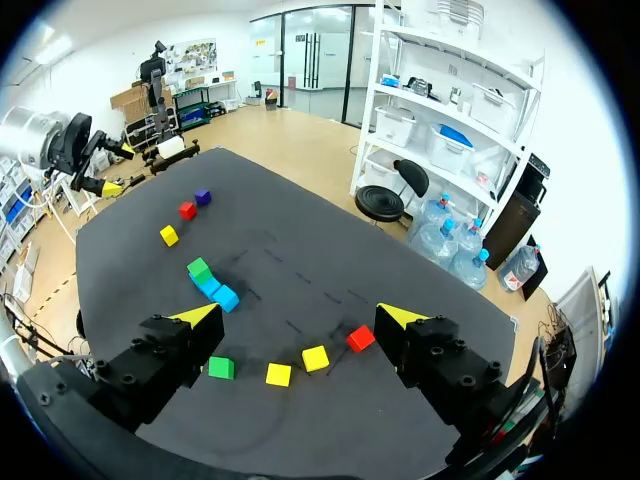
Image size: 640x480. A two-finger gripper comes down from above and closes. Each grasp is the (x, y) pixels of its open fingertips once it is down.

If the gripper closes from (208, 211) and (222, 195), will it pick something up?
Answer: No

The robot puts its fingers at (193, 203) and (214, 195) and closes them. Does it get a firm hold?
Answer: Yes

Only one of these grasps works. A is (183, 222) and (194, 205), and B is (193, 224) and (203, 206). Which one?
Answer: A

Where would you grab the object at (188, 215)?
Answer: [[178, 223], [195, 204]]

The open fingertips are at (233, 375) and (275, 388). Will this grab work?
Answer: No

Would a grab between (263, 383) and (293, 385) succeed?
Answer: Yes

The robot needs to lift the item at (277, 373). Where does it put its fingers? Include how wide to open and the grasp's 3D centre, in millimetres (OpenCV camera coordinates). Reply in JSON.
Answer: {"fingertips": [[261, 373], [297, 378]], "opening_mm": 52, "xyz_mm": [-38, 207, 253]}

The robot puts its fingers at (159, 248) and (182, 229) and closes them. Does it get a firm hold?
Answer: Yes

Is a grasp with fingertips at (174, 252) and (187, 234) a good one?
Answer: No

